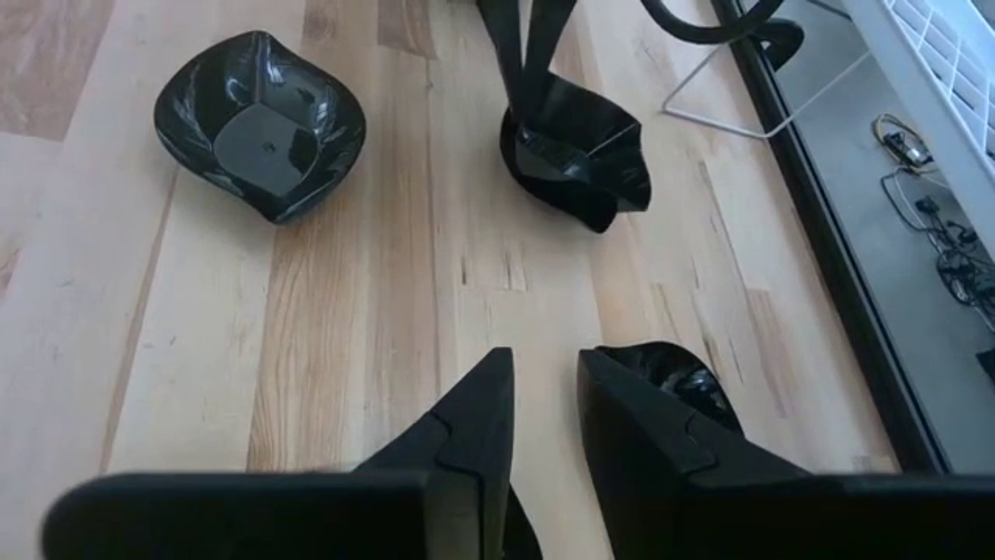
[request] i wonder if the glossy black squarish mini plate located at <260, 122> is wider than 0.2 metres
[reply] no
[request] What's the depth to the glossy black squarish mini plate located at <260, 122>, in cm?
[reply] 24.4
